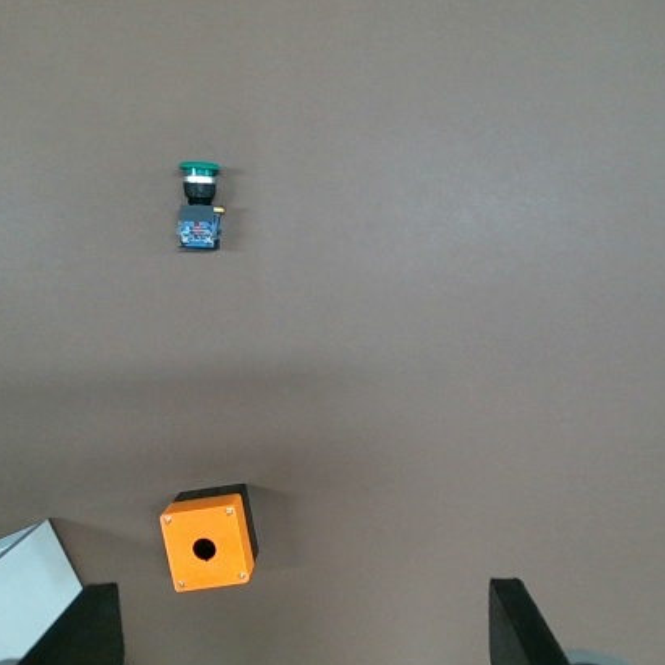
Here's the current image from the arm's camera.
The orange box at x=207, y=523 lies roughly 44 cm from the fingertips.
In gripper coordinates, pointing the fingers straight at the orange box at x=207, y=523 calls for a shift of 11 cm left and 14 cm down.
